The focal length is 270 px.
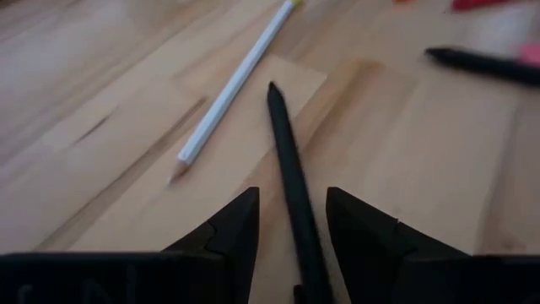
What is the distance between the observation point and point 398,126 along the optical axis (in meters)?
0.14

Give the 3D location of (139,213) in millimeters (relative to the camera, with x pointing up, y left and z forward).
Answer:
(-26, 59, 122)

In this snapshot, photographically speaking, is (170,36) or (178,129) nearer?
(178,129)

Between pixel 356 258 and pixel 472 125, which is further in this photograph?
pixel 472 125

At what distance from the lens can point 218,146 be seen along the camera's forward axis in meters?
0.14

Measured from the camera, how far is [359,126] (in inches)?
5.54

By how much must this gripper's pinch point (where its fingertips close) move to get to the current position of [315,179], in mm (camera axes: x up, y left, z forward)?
(8, -10, 16)

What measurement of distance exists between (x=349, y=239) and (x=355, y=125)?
0.07 meters

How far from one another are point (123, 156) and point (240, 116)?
64 mm

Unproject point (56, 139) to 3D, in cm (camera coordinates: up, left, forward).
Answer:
(0.8, 11.7, 14.7)

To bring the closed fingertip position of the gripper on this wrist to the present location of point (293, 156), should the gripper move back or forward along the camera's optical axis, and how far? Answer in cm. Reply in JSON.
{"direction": "forward", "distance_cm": 1.8}

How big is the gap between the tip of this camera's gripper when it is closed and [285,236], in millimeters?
15

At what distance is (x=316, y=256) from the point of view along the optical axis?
4.10 inches

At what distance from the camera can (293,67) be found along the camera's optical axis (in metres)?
0.17

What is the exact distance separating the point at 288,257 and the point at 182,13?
0.634 feet

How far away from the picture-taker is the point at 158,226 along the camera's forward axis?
0.12m

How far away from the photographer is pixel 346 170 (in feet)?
0.42

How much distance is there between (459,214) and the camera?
0.11m

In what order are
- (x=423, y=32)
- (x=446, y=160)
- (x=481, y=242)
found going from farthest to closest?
(x=423, y=32), (x=446, y=160), (x=481, y=242)

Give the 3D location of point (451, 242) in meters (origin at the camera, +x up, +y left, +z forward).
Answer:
(-0.035, -0.071, 0.107)

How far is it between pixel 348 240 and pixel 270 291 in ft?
0.13

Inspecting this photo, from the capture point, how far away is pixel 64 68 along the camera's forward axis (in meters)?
0.18

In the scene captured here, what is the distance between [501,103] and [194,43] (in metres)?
0.19

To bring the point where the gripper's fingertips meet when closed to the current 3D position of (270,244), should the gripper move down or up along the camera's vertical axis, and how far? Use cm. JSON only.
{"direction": "down", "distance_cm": 1.7}

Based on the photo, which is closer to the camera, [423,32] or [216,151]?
[216,151]

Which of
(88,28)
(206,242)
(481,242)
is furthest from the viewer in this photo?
(88,28)

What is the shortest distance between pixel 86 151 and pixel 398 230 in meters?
0.15
